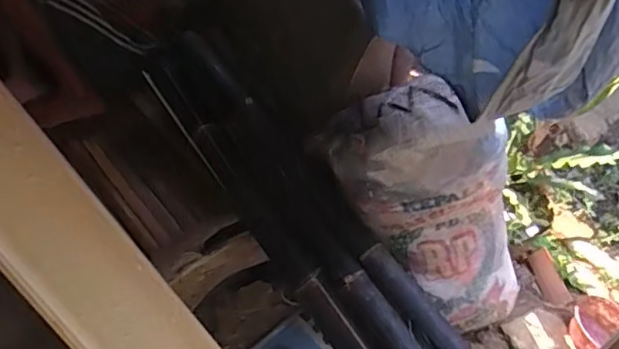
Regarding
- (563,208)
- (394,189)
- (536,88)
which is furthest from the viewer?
(563,208)

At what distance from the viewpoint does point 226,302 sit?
1636 mm

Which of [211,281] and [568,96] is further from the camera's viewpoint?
[211,281]

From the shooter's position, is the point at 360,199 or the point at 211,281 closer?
the point at 360,199

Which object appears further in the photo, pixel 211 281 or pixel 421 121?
pixel 211 281

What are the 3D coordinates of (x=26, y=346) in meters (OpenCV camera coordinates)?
(-0.725, 0.440, 1.488)

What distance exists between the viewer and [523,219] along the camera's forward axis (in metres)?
1.579

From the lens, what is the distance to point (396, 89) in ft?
4.106

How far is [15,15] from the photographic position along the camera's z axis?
142.4 cm

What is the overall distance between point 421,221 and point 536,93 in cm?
43.6

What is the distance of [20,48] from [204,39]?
46.8cm

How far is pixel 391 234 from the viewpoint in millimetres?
1342

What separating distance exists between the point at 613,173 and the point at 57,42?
2005 millimetres

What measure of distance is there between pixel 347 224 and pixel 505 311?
1.503ft

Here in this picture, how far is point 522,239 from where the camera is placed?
1.594 meters

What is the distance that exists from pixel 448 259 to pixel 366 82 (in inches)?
17.84

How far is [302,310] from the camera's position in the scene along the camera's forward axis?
158.4 centimetres

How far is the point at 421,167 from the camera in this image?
1174 millimetres

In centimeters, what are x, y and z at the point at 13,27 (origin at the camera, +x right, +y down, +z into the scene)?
(-73.6, -36.5, 144.6)

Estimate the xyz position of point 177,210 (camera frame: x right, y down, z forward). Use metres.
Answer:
(-0.349, 0.095, 1.545)

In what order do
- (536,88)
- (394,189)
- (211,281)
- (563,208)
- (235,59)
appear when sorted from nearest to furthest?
(536,88), (394,189), (211,281), (235,59), (563,208)

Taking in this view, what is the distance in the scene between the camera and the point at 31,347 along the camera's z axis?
4.868 ft

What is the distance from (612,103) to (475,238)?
152.5 centimetres
